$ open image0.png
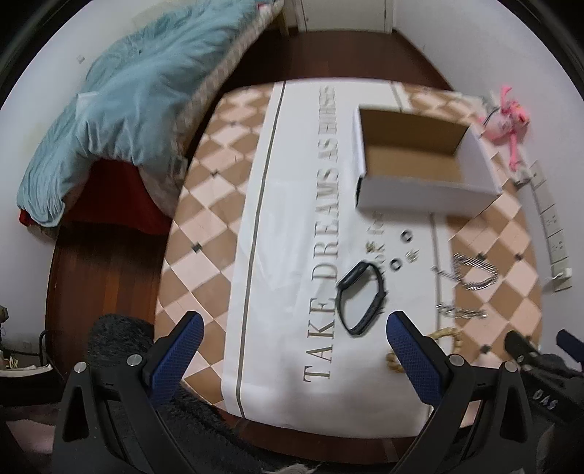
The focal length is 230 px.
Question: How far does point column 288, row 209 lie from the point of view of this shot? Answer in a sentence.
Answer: The distance from the camera to point column 288, row 209 is 11 inches.

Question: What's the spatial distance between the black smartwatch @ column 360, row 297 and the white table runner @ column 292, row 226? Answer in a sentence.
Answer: The estimated distance from the white table runner @ column 292, row 226 to the black smartwatch @ column 360, row 297 is 5 inches.

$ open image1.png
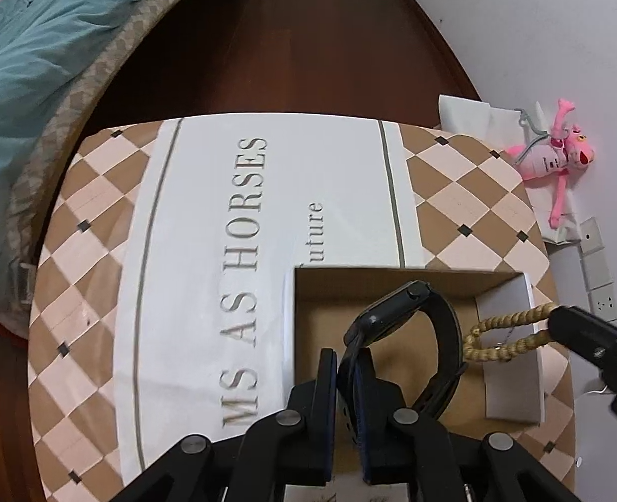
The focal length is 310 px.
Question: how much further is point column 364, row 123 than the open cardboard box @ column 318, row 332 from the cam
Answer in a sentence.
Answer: Compared with the open cardboard box @ column 318, row 332, point column 364, row 123 is farther from the lens by 4 inches.

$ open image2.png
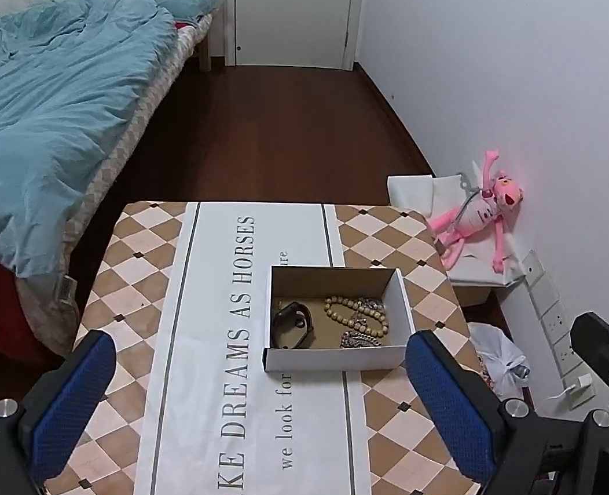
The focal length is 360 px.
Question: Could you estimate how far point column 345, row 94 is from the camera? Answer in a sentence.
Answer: Relative to the camera, point column 345, row 94 sits at a depth of 83 inches.

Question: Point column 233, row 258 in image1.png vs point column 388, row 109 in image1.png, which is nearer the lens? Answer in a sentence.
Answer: Point column 233, row 258 in image1.png and point column 388, row 109 in image1.png differ in depth, and the closer of them is point column 233, row 258 in image1.png.

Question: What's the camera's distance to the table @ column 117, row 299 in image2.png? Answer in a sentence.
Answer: Measured from the camera, the table @ column 117, row 299 in image2.png is 18 inches away.

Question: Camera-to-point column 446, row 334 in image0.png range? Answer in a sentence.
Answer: Point column 446, row 334 in image0.png has a depth from the camera of 8 inches.

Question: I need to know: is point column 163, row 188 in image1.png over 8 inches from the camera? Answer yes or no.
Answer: yes

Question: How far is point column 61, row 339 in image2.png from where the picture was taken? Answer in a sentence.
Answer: Point column 61, row 339 in image2.png is at a depth of 21 inches.

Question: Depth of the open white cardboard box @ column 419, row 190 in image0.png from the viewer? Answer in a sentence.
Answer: The camera is separated from the open white cardboard box @ column 419, row 190 in image0.png by 8 inches.

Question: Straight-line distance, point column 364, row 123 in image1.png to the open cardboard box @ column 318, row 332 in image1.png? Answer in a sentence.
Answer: Measured in 3D, the distance from point column 364, row 123 in image1.png to the open cardboard box @ column 318, row 332 in image1.png is 9 inches.

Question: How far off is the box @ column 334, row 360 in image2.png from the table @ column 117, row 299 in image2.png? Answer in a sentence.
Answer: The Euclidean distance from the table @ column 117, row 299 in image2.png to the box @ column 334, row 360 in image2.png measures 13 inches.

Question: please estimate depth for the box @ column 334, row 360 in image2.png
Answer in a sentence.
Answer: The camera is separated from the box @ column 334, row 360 in image2.png by 16 inches.

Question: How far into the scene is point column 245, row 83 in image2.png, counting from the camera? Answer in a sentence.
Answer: The distance between the lens and point column 245, row 83 in image2.png is 82 inches.

